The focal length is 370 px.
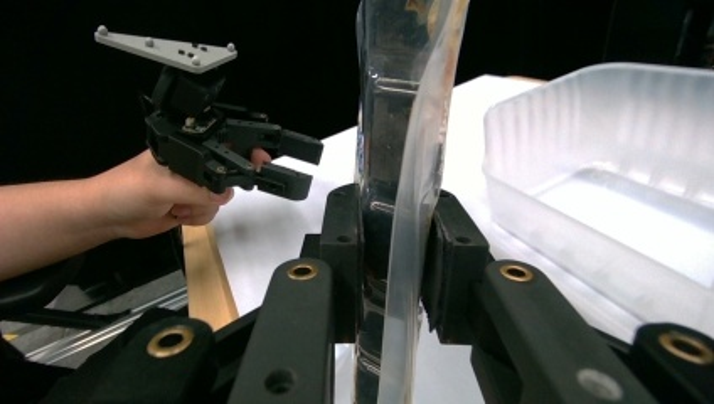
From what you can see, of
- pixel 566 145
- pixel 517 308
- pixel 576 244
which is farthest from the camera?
pixel 566 145

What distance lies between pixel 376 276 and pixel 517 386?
0.039m

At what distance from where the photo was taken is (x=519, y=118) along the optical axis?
11.73 inches

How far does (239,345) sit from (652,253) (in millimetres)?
285

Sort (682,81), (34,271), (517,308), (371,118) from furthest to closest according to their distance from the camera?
(34,271) → (682,81) → (371,118) → (517,308)

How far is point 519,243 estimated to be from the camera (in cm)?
28.2

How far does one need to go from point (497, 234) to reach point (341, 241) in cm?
24.6

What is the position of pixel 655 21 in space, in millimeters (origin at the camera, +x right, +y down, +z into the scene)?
(996, -601, 1210)

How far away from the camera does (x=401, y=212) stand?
0.264 feet

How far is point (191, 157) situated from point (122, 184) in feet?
0.316

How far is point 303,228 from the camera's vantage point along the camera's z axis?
36.6 cm

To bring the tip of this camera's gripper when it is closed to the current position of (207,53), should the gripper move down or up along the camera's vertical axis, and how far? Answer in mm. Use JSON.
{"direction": "up", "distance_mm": 118}

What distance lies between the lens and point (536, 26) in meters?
1.346

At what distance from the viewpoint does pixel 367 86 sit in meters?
0.080

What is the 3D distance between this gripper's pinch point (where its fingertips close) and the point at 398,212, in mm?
32

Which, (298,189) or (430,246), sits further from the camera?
(298,189)

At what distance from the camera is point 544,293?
0.215ft

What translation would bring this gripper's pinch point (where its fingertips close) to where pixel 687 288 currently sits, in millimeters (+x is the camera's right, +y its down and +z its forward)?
(146, 34, 58)

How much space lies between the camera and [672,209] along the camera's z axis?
0.891 ft

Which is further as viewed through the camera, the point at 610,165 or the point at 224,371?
the point at 610,165

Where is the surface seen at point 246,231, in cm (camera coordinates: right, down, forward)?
(-11.5, 3.1, 38.4)

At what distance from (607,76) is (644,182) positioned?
0.093m

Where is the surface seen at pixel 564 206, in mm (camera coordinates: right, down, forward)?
(174, 4, 303)

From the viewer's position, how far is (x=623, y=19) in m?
1.147

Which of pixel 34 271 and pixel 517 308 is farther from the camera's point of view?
pixel 34 271

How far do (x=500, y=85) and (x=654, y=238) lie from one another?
1.237 ft

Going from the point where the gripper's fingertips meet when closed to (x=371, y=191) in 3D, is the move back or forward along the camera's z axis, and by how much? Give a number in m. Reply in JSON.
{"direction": "back", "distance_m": 0.025}
